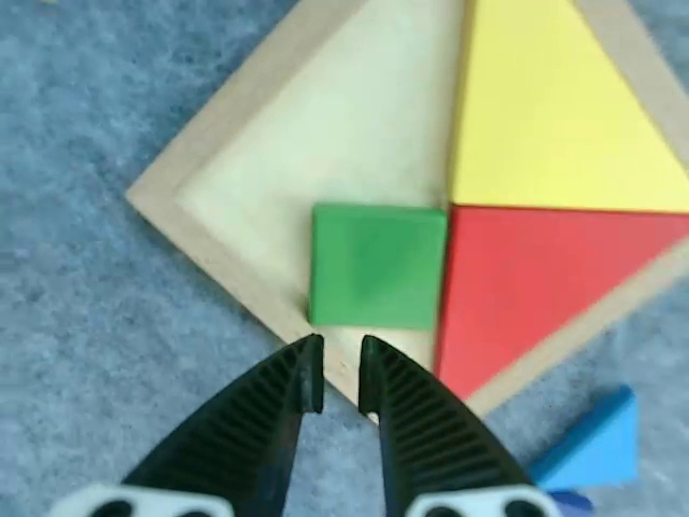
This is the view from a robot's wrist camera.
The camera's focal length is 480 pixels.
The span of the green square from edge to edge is 3.7 centimeters.
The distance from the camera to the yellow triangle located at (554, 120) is 12.3 centimeters.
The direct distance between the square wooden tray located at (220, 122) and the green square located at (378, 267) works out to 5.8 centimeters.
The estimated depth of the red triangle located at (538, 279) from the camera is 13.9 centimeters.
